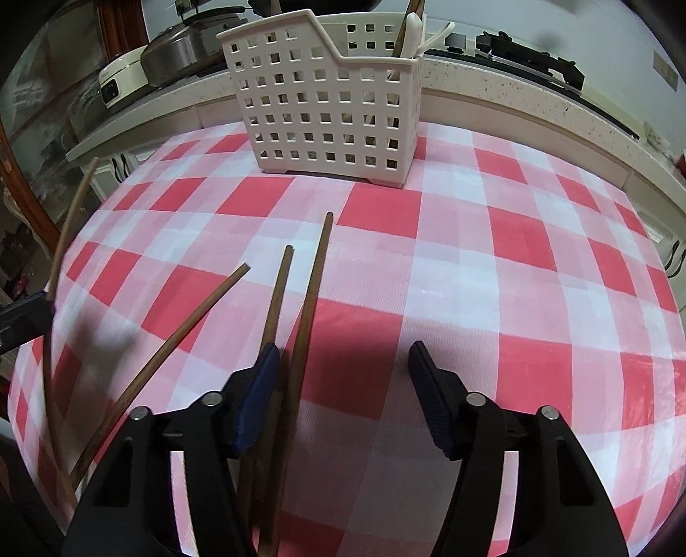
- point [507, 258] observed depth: 0.158 meters
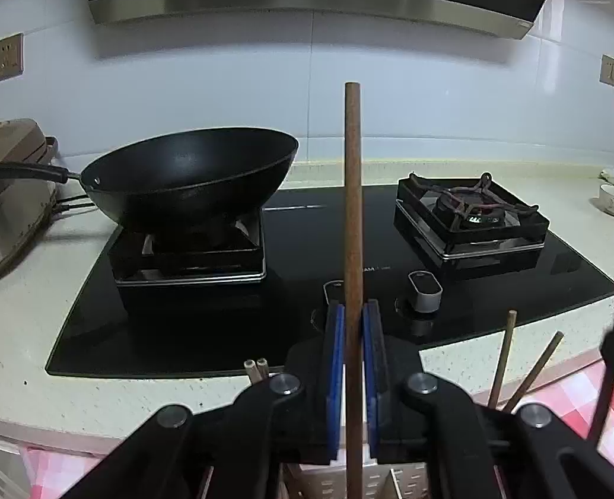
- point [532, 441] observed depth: 0.055 meters
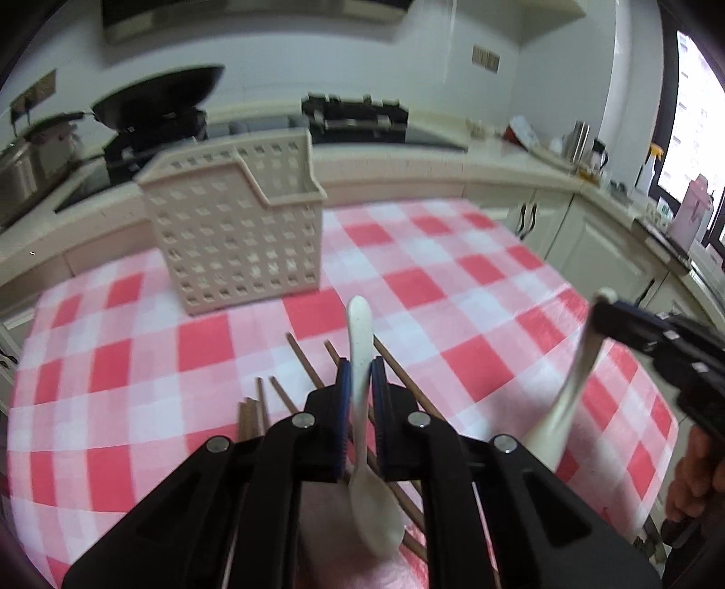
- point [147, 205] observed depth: 0.154 meters
